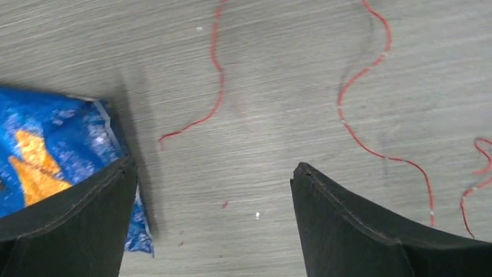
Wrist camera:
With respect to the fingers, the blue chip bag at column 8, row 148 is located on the left.
